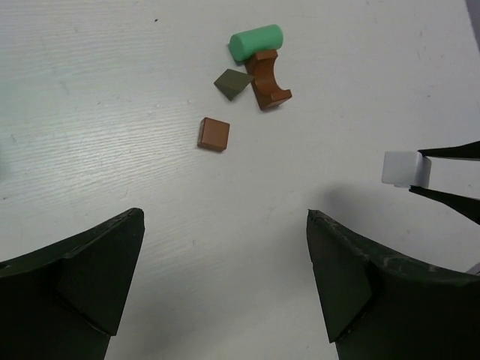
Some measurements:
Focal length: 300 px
- After a left-right mirror of this image, would the white block at x=406, y=168 sit in the left or right half?
- left
- Sweeping the brown arch block at x=268, y=95 farther from the white block at x=406, y=168: fingers go on which side of the brown arch block at x=268, y=95, right or left, in the camera view?
- right
- In a Cartesian frame with y pointing up over the image, would subtracting the y of the green cylinder at x=267, y=37 from the y of the white block at x=406, y=168 give a positive or negative number?
- negative
